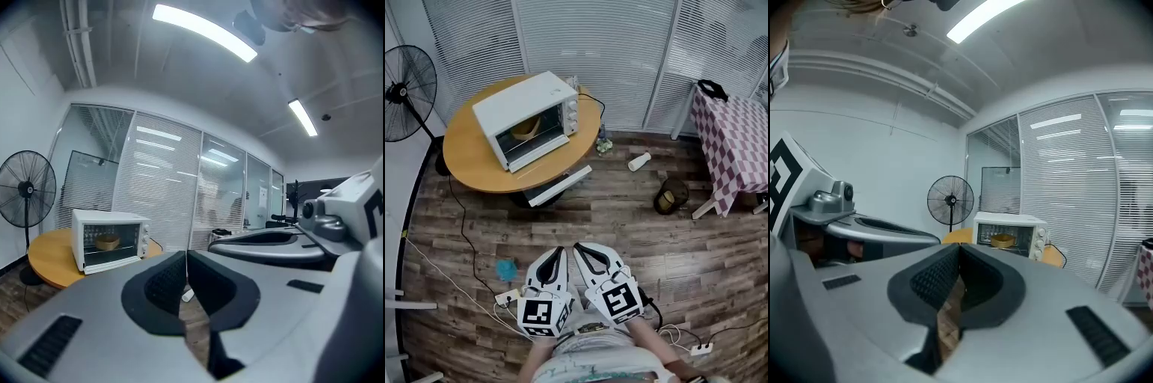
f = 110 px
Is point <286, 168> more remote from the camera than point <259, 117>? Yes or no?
yes

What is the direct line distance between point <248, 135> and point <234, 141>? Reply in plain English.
They're about 0.58m apart.

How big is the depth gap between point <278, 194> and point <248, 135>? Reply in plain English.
0.48m farther.

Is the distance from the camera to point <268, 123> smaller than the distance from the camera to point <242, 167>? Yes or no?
no

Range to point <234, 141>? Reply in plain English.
About 2.07m.

